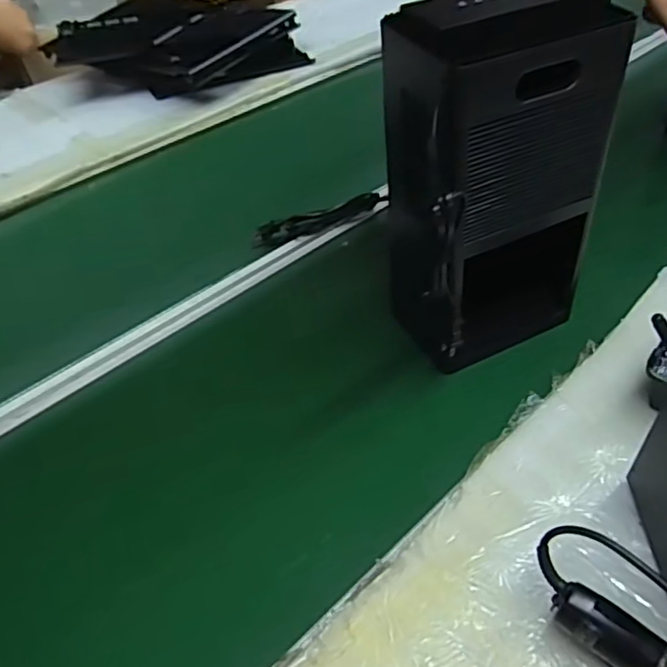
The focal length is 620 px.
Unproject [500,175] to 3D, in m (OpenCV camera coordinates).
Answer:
(0.158, -0.145, 0.582)

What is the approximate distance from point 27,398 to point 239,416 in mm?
242

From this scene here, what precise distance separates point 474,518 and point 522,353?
0.26 metres

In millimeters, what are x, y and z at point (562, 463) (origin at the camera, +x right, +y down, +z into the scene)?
(233, 133, 602)

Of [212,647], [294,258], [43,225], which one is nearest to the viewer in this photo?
[212,647]

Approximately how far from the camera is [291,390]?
2.720 ft

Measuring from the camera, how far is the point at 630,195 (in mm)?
1366

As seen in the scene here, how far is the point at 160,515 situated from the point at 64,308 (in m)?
0.55

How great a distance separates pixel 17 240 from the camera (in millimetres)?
1133

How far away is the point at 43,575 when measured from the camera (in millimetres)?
711

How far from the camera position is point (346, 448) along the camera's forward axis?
2.579 ft

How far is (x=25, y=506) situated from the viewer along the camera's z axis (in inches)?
28.40

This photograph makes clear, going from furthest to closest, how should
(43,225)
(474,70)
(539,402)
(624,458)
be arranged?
(43,225) > (539,402) > (624,458) > (474,70)

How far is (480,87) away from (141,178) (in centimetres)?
81.3

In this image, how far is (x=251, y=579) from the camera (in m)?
0.78

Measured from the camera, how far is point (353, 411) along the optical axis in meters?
0.79

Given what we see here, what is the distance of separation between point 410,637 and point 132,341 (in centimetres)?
50.1

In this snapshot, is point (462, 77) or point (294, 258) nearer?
point (462, 77)

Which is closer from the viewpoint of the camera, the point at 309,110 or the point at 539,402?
the point at 539,402

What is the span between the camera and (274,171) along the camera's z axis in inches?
48.08

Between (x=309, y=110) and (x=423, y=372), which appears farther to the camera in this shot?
(x=309, y=110)

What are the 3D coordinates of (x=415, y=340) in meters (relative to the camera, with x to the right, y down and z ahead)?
(0.107, 0.011, 0.782)

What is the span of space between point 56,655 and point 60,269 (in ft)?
2.27
